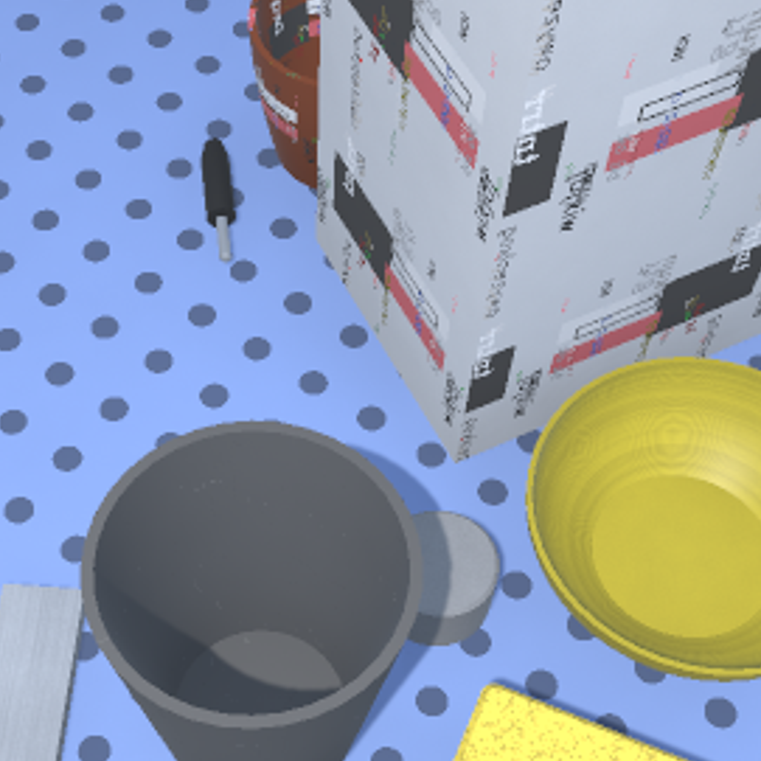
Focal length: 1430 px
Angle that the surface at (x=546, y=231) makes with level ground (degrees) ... 90°
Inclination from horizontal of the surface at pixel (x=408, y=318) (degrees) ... 90°
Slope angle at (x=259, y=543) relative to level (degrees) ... 83°
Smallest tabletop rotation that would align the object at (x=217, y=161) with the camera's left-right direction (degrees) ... 82°
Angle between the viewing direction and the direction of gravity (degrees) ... 34°
